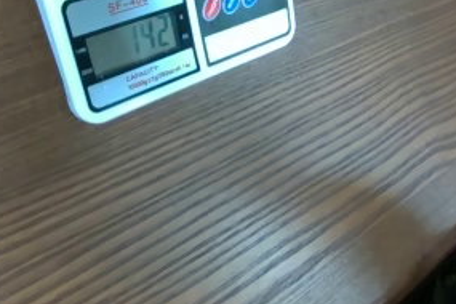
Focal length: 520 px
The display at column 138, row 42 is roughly 21 mm across.
